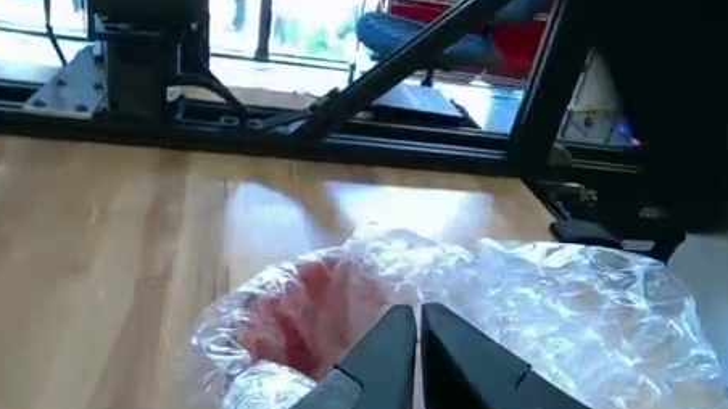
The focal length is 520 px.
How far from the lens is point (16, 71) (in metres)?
0.458

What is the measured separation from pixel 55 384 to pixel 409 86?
19.02 inches

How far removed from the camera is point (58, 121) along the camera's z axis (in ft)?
1.317

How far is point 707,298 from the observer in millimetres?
1622

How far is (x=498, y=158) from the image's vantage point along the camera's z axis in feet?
1.656

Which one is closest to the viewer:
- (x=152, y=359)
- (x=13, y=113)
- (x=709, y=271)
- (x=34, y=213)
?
(x=152, y=359)

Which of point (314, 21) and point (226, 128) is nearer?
point (226, 128)

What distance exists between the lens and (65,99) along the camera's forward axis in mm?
419

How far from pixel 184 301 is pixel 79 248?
0.076 meters

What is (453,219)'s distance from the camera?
420 millimetres

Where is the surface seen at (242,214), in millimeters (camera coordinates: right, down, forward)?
(-86, 8, 369)

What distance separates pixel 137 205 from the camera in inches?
13.94

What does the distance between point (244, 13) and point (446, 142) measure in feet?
7.397

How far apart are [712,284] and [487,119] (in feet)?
5.181

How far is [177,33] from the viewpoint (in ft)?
1.359

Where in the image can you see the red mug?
(301,313)

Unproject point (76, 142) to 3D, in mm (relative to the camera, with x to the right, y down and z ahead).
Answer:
(-225, -48, 412)
